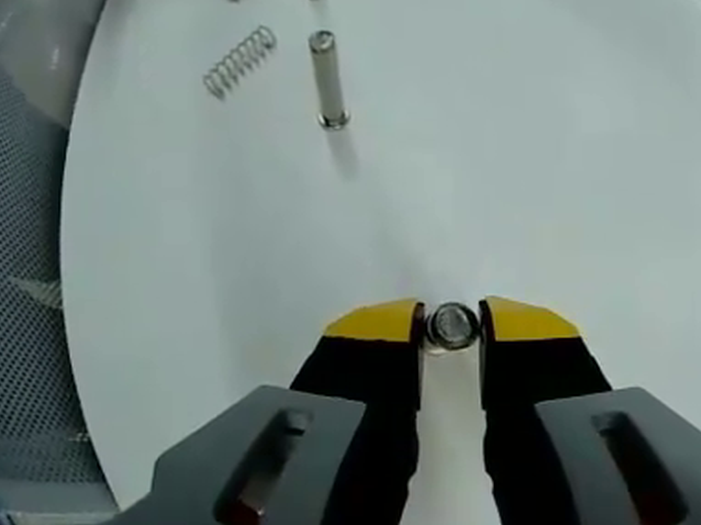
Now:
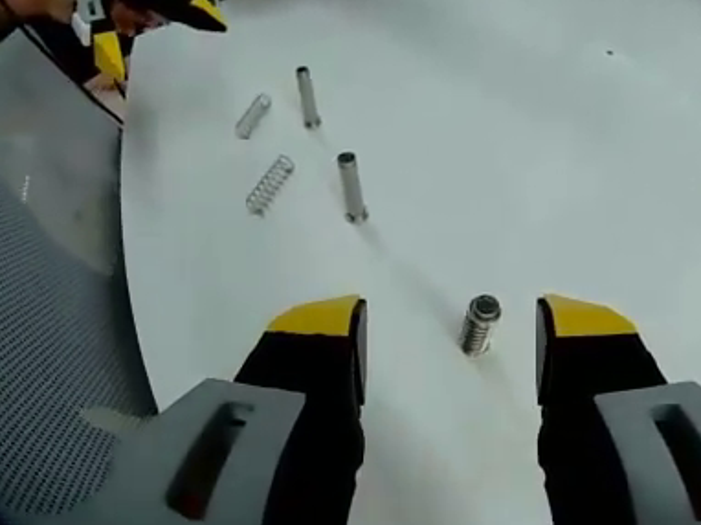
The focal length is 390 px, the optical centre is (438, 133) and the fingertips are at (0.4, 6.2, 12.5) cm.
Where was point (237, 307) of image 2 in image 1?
[162, 212]
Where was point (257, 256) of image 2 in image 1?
[200, 149]
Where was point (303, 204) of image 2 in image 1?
[275, 91]
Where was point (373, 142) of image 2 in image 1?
[377, 28]
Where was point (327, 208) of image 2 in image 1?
[301, 100]
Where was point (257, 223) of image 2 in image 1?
[214, 106]
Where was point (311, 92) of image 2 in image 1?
out of view
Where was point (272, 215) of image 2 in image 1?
[233, 98]
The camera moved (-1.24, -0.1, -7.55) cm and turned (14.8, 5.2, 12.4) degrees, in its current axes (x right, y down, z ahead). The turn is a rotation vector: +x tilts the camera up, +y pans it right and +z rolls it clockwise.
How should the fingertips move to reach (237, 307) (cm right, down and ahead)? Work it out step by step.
In image 1: (162, 212)
Lens distortion: too large to triangulate
Depth by eye ~ 20.6 cm
Right of the camera ~ -12.8 cm
Down from the camera ~ 11.1 cm
Offset = (right, down, depth) - fingertips = (-12.8, 11.1, 20.6) - (0.4, 6.2, 12.5) = (-13.2, 4.9, 8.1) cm
Would closing now pinch that exact spot? no
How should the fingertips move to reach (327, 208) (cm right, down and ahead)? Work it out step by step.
In image 1: (301, 100)
Lens distortion: small
Corrected for the turn = (301, 100) rotated by (-14.8, -5.2, -12.4) degrees = (263, 238)
Disparity in x = 263 - 327 = -64 px
Pixels from centre = 263 - 438 = -175 px
Depth = (focal length * move right - pixels from centre * move ahead) / disparity = (390 * (-1.24) - (-175) * (-7.55)) / (-64) = (-483.6 - 1321.25) / (-64) = -1804.85 / (-64) = 28.2 cm
Right of the camera ~ -8.4 cm
Down from the camera ~ 5.6 cm
Offset = (right, down, depth) - fingertips = (-8.4, 5.6, 28.2) - (0.4, 6.2, 12.5) = (-8.8, -0.6, 15.7) cm
Would closing now pinch that exact spot? no
